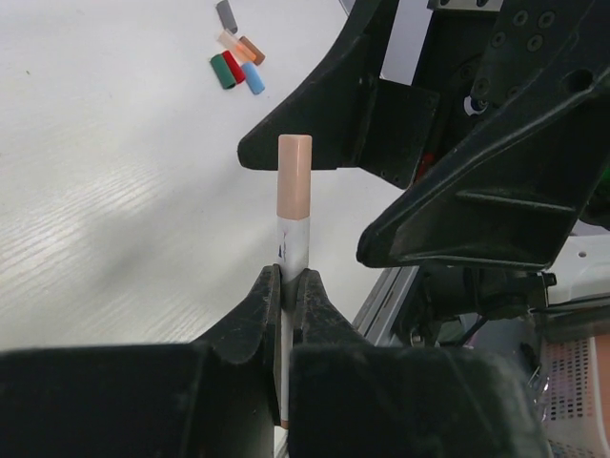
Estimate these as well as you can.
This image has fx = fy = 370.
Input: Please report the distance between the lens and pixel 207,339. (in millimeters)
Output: 79 millimeters
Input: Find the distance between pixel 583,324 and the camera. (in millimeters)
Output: 681 millimeters
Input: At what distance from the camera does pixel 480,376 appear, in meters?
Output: 0.032 meters
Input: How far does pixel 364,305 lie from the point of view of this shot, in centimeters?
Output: 40.9 centimeters
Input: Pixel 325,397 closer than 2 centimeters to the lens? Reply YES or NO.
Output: NO
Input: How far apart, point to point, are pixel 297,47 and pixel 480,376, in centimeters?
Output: 49.6 centimeters
